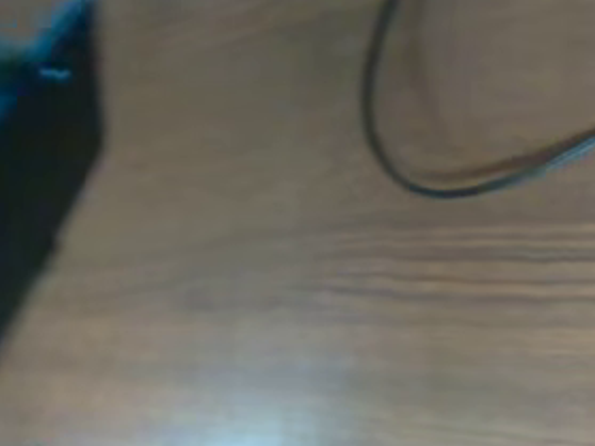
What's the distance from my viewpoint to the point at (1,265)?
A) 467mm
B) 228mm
B) 228mm
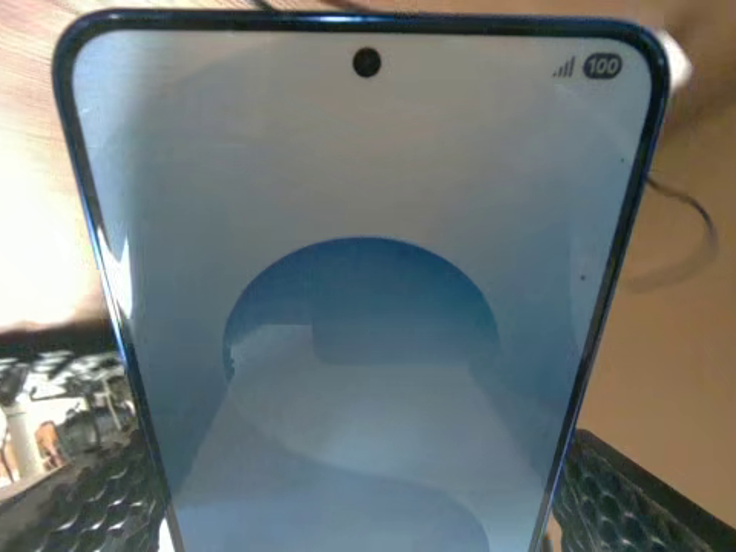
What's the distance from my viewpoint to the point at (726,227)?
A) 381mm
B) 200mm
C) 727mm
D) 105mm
C) 727mm
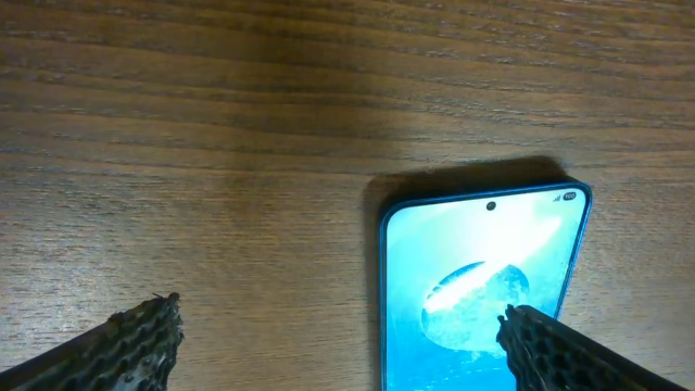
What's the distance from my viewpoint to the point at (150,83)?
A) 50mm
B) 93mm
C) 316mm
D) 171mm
B) 93mm
